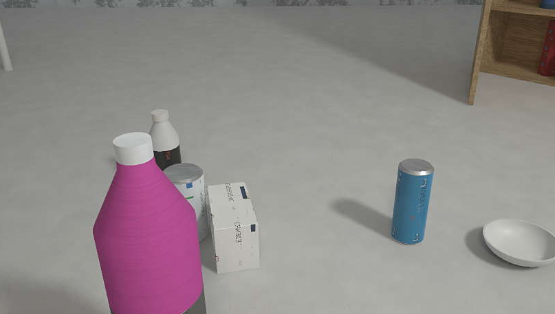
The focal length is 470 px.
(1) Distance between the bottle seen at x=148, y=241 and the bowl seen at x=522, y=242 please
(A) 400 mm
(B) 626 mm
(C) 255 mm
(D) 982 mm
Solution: B
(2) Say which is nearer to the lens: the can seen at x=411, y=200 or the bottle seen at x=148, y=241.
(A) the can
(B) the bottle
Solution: B
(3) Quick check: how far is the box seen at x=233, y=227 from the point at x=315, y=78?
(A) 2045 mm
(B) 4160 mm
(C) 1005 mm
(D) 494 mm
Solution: C
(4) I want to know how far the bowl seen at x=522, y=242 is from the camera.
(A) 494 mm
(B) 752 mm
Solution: B
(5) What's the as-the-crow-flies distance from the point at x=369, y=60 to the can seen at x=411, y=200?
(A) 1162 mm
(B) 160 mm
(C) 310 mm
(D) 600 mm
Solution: A
